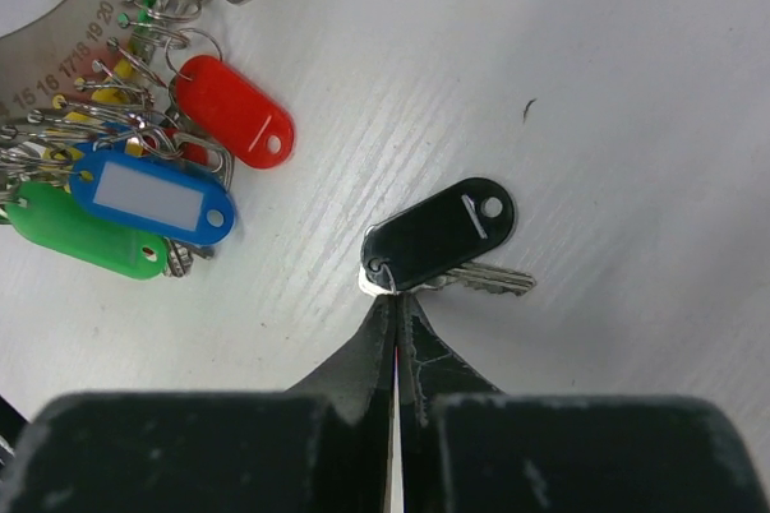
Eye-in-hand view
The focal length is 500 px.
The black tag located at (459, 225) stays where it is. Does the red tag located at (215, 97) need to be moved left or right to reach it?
right
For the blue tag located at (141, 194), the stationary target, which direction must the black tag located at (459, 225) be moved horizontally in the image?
left
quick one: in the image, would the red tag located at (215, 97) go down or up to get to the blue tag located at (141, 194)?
down
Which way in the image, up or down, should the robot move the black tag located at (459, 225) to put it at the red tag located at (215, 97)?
up
